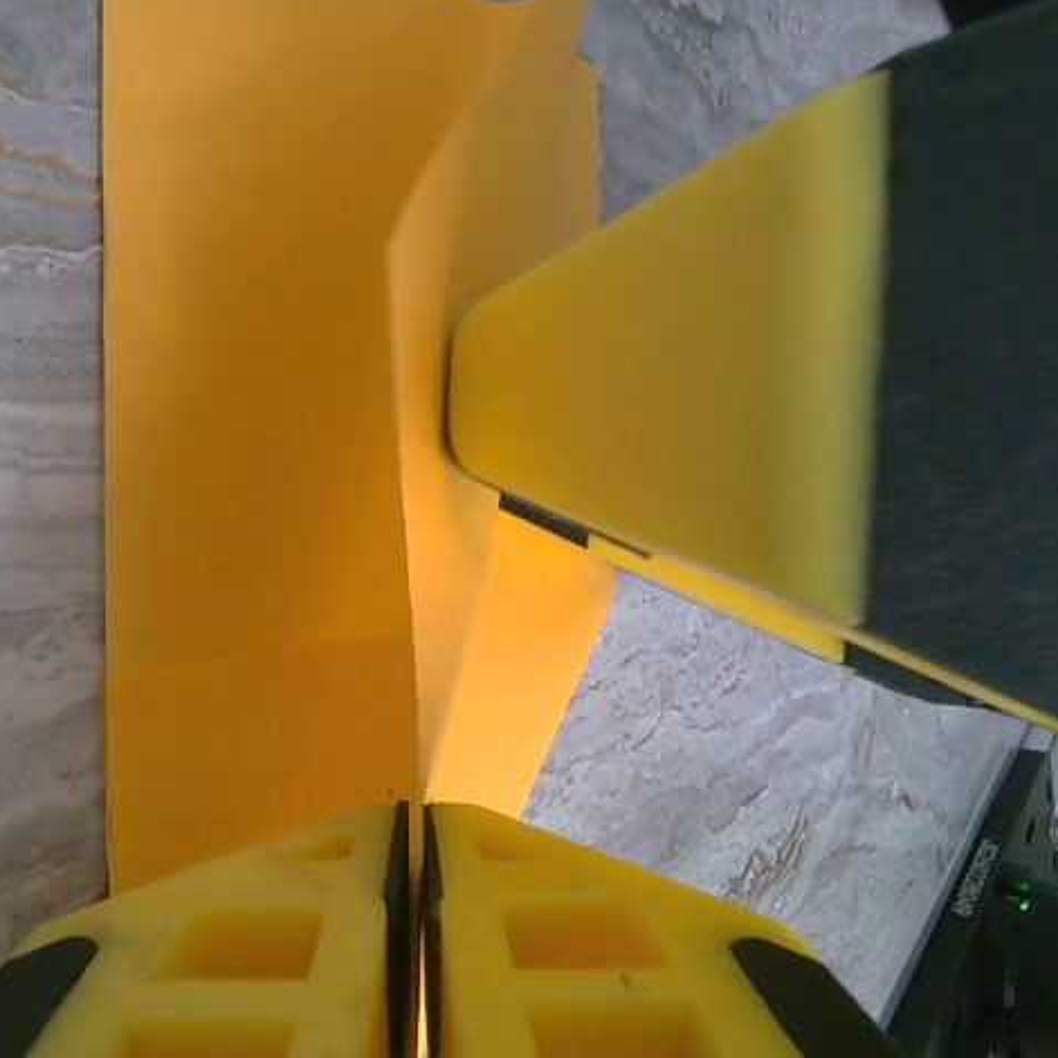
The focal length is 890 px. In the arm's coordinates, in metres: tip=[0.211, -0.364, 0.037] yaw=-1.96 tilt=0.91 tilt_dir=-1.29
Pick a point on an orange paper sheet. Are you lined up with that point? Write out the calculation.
Orange paper sheet: at (338, 158)
Where the gripper would land if it went straight down: (305, 818)
Gap right in the picture ~ 0.004 m
Gap up in the picture ~ 0.084 m
Picture right, in the arm's axes = (cos(yaw), sin(yaw)) = (cos(-1.96), sin(-1.96)) = (-0.379, -0.925)
Picture up, in the arm's axes = (-sin(yaw), cos(yaw)) = (0.925, -0.379)
Move = gap right * picture right + gap up * picture up = 0.004 * (-0.379, -0.925) + 0.084 * (0.925, -0.379) = (0.076, -0.036) m
Goal = tip + move = (0.211, -0.364) + (0.076, -0.036) = (0.287, -0.400) m
Distance to move = sqrt(0.076**2 + (-0.036)**2) = 0.084 m
Lined up (within 0.02 m)? 0.084 >= 0.02, so no
